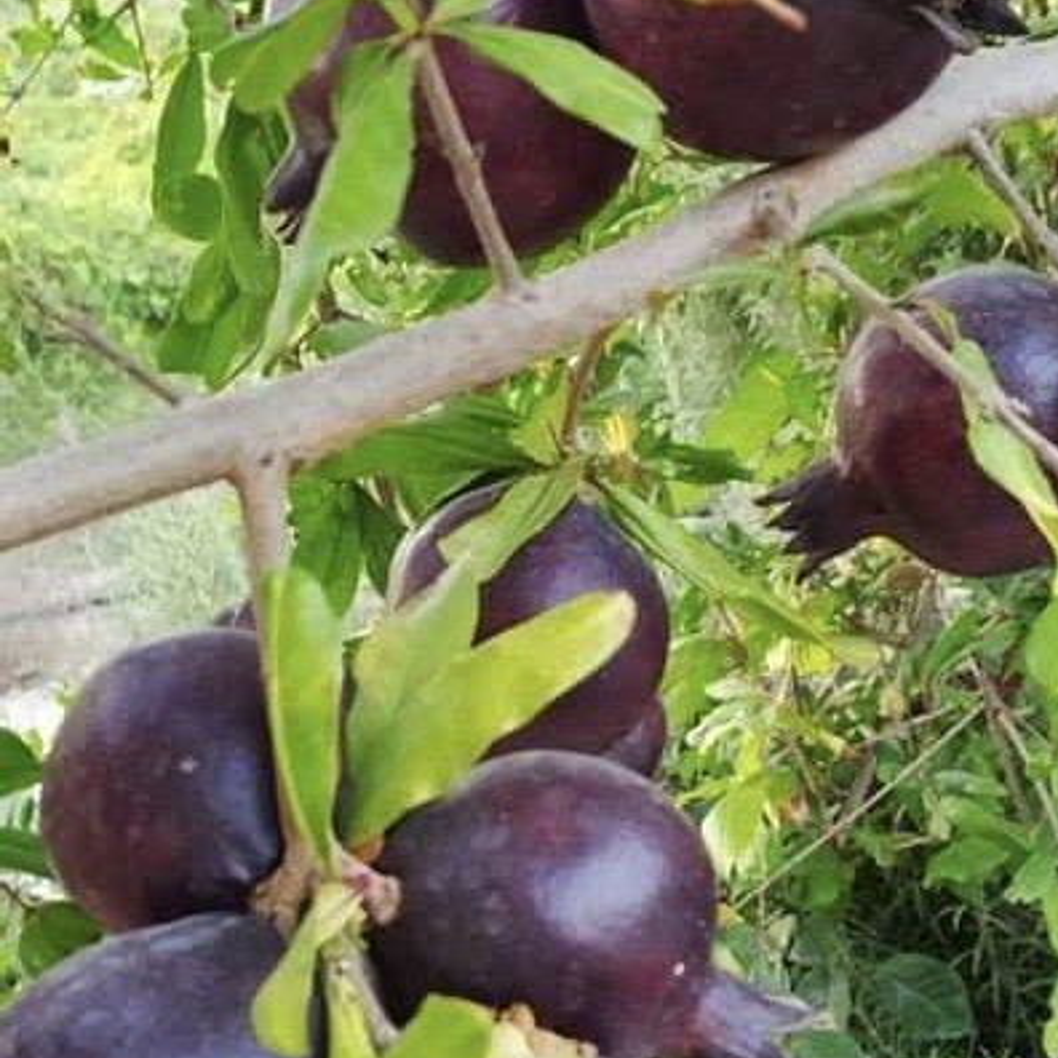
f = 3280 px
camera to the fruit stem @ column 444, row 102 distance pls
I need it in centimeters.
It's about 62.7 cm away.
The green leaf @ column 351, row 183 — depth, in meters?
Maybe 0.624 m.
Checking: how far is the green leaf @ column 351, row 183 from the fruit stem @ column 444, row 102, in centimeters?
Just about 2.4 cm.
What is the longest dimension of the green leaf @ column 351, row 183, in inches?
Somewhere around 2.5 in.
